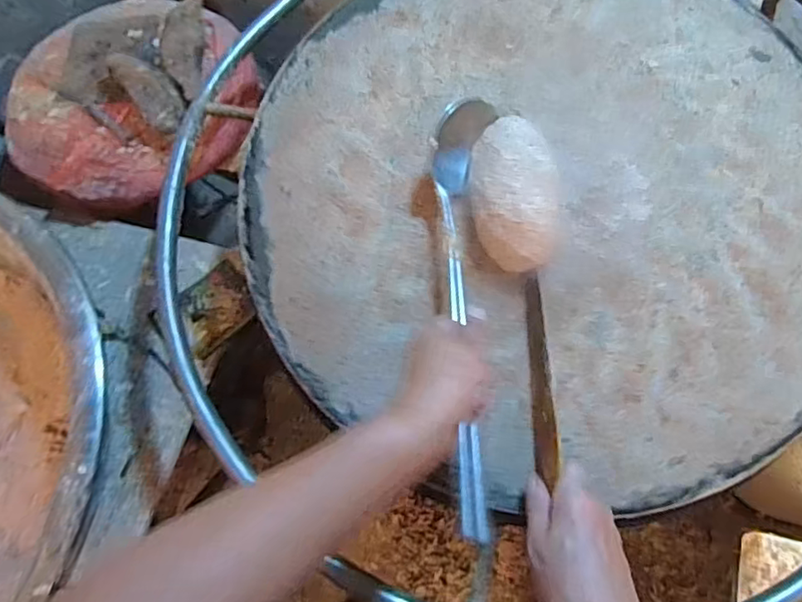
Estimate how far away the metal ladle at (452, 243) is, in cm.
49.7
